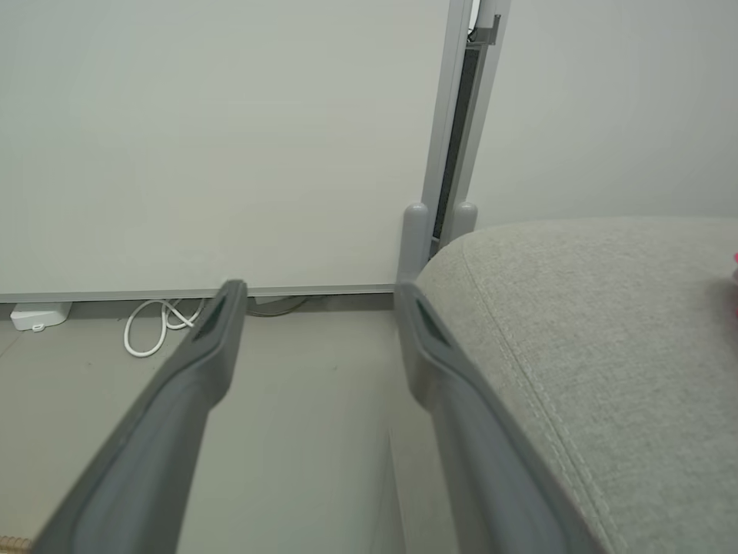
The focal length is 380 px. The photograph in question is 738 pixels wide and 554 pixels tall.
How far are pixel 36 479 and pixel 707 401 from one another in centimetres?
67.8

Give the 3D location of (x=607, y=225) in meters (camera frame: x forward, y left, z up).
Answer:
(0.341, -0.202, 0.044)

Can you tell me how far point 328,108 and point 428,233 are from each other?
268 millimetres

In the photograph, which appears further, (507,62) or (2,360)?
(2,360)

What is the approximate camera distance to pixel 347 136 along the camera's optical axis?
0.548 metres

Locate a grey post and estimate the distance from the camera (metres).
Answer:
(415,240), 0.663 metres

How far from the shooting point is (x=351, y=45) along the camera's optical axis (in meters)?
0.481

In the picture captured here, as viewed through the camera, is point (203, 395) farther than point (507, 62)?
No

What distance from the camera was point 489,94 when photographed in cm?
54.4

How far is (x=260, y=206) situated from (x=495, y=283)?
42.3 cm

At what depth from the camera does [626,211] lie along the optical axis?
0.689m

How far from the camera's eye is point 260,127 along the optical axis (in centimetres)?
52.0

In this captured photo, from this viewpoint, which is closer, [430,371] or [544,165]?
[430,371]

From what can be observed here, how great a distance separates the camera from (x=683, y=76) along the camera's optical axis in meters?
0.564

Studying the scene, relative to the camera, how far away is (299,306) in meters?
0.769

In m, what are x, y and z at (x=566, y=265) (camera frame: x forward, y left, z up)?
(0.280, -0.138, 0.008)

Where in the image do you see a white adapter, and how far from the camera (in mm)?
(38, 315), 647 mm

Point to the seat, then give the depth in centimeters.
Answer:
[603, 323], 22.7 centimeters

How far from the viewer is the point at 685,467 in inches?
6.22

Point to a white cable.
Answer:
(157, 332)

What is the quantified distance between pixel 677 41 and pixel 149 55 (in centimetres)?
70.8
